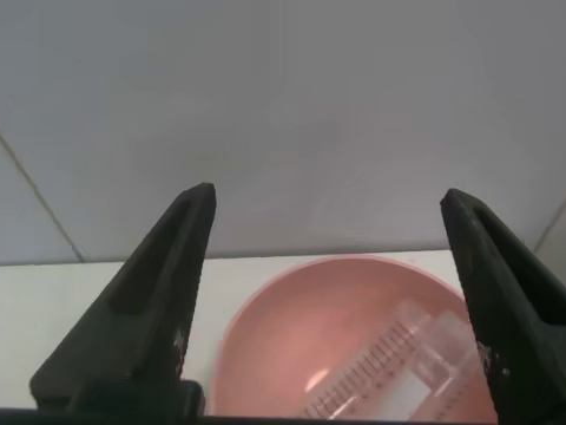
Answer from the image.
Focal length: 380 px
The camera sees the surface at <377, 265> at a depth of 9.1 inches.
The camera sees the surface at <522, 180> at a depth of 10.9 inches.
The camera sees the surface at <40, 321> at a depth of 11.5 inches.
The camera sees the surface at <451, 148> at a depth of 10.0 inches.
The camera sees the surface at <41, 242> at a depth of 12.4 inches.
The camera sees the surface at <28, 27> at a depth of 7.8 inches.
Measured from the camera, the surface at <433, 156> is 10.2 inches away.
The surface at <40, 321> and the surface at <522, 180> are 14.9 inches apart.
